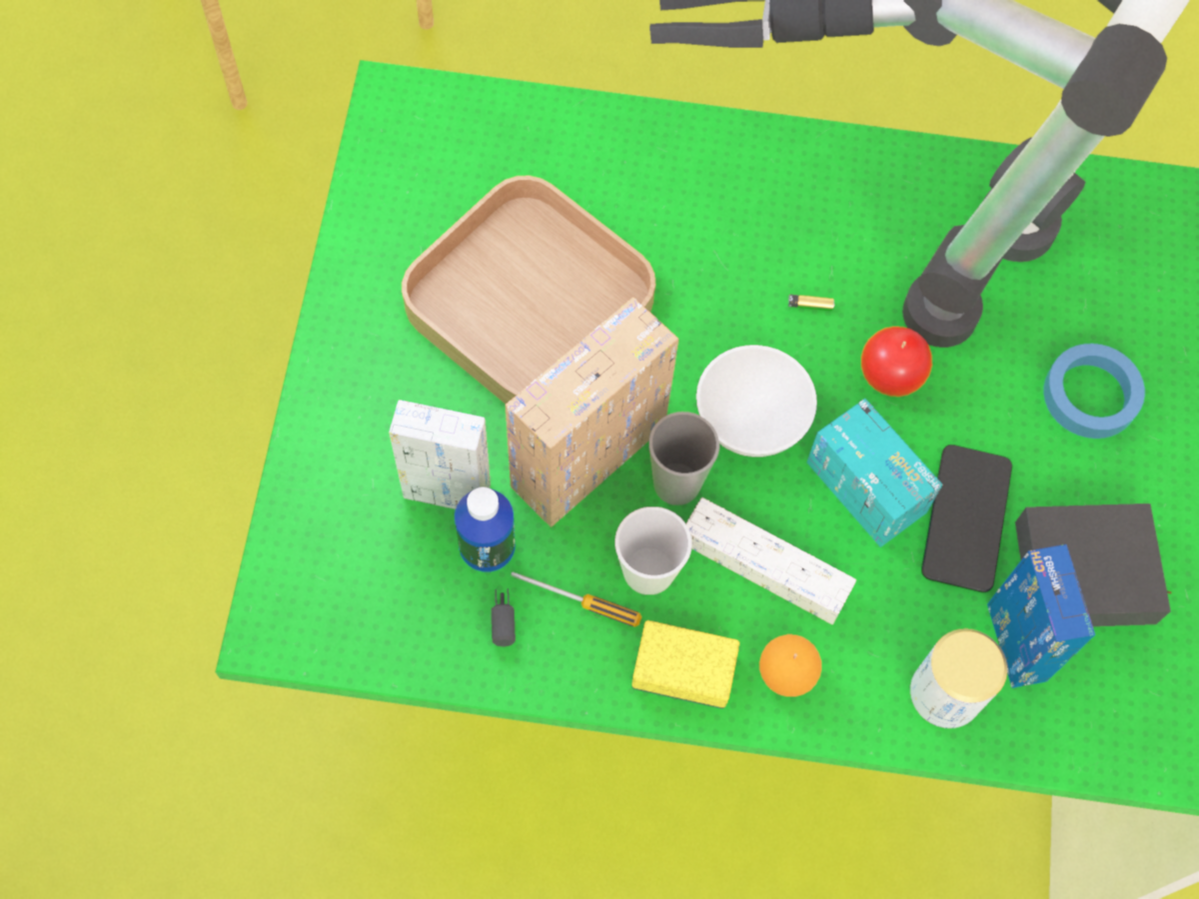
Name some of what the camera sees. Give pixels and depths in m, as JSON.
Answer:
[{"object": "sponge", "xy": [685, 664], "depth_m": 1.664}, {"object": "charger", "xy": [503, 622], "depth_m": 1.686}]

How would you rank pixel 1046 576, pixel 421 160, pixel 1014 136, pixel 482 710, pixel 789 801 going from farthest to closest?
pixel 1014 136
pixel 789 801
pixel 421 160
pixel 482 710
pixel 1046 576

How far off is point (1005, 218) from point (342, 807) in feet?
4.621

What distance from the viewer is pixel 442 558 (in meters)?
1.745

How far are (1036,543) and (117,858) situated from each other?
148.0cm

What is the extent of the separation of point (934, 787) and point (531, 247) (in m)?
1.152

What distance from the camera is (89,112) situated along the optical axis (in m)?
2.980

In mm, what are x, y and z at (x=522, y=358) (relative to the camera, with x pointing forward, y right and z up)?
(1838, -86, 102)

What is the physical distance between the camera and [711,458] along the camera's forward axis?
1.702 m

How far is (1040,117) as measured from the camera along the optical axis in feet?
9.943

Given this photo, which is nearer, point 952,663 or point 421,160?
point 952,663

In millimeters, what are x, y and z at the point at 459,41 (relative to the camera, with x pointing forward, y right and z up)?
(3064, -261, 760)

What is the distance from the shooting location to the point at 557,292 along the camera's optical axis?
73.72 inches

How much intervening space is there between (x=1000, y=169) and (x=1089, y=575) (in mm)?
460

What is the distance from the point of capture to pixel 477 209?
186.9 centimetres

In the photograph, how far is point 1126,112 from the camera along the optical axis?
1393mm

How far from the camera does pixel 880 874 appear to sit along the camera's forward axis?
8.128ft

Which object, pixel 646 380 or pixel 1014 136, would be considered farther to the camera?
pixel 1014 136
